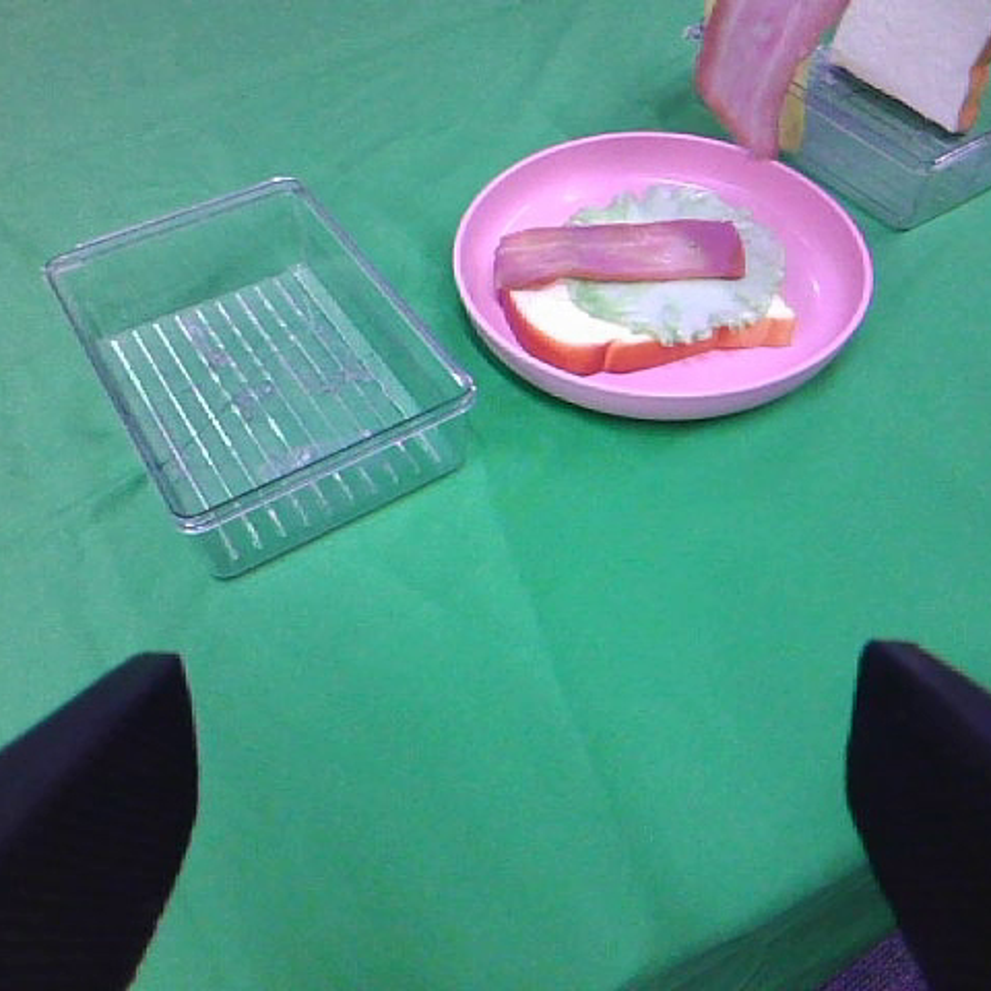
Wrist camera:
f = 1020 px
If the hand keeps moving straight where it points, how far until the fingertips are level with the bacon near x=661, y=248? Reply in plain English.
Moving straight along its axis, the tool tip reaches the level of the bacon near x=661, y=248 after 41.7 centimeters.
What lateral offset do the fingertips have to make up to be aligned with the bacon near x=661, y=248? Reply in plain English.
The off-center distance of the bacon near x=661, y=248 from the gripper centerline is 7.9 centimeters to the right.
